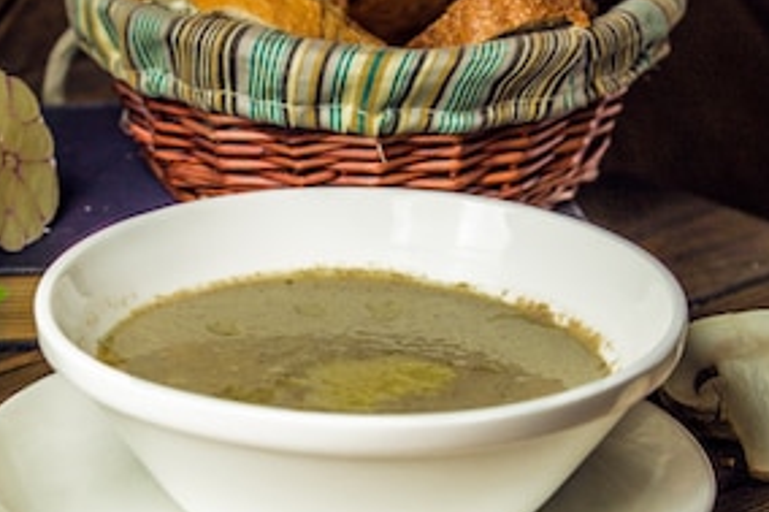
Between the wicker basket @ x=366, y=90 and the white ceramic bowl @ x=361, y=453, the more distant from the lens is the wicker basket.
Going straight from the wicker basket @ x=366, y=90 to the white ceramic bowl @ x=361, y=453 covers 20.8 centimetres.
